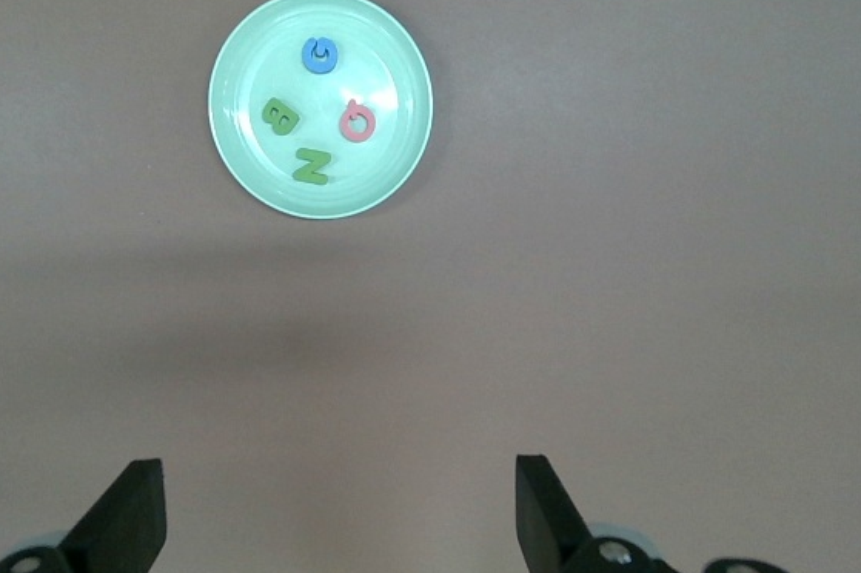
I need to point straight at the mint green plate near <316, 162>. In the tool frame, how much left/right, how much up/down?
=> The alignment correction needed for the mint green plate near <316, 162> in the gripper's frame is 0.043 meters to the left and 0.095 meters up.
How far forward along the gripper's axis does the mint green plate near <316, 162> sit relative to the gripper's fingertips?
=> Roughly 0.401 meters.
